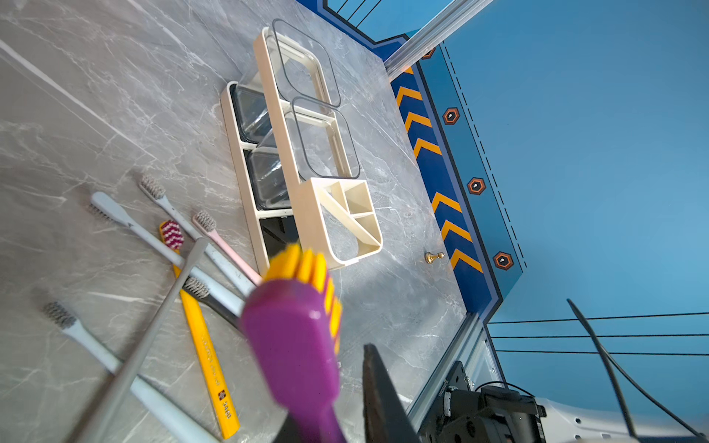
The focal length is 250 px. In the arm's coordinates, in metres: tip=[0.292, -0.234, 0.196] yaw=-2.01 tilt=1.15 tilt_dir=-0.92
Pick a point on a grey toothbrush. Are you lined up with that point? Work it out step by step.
Grey toothbrush: pixel (112, 400)
Spot straight below the gripper: (190, 355)
Error right in the picture ≈ -0.042 m
Error up in the picture ≈ -0.025 m
Picture right, in the arm's axes = (cos(yaw), sin(yaw)) = (cos(-2.01), sin(-2.01)) = (-0.425, -0.905)
Picture up, in the arm's axes = (-sin(yaw), cos(yaw)) = (0.905, -0.425)
Move = error right * picture right + error up * picture up = -0.042 * (-0.425, -0.905) + (-0.025) * (0.905, -0.425) = (-0.005, 0.049) m
Target = tip + move = (0.292, -0.234) + (-0.005, 0.049) = (0.287, -0.185) m
Length of the move = sqrt((-0.005)^2 + 0.049^2) = 0.049 m
Lined up (within 0.02 m)? 0.049 >= 0.02, so no
